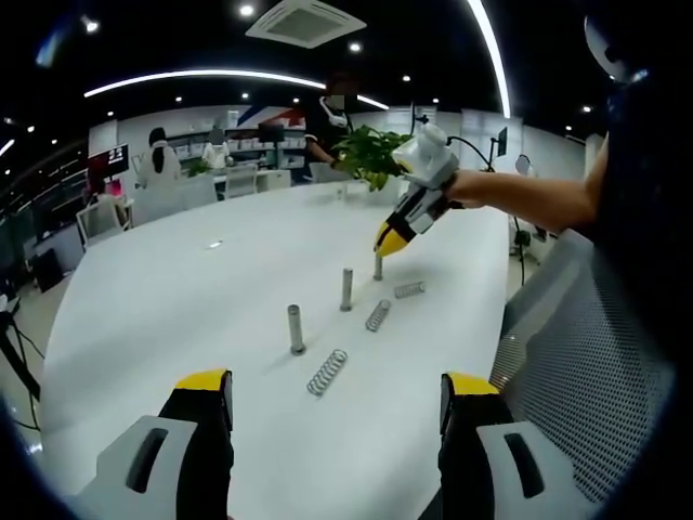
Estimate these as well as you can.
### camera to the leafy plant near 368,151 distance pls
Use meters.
Around 0.819 m.

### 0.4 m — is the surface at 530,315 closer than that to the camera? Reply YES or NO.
YES

